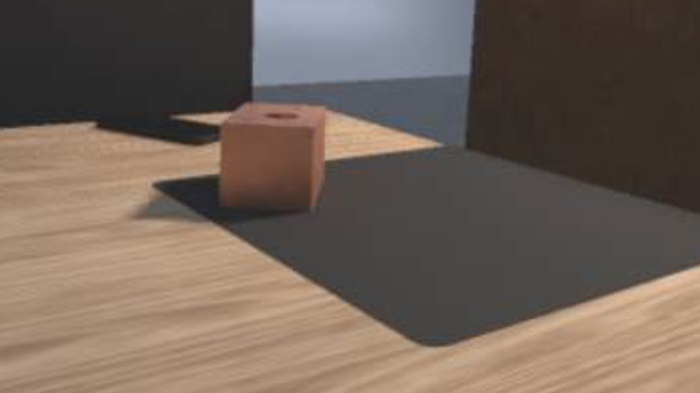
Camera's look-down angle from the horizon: 16°
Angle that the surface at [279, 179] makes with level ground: 90°
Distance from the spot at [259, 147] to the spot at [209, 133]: 23.2 centimeters
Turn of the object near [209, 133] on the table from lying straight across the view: 31°
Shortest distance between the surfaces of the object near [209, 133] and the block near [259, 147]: 11.8 centimeters
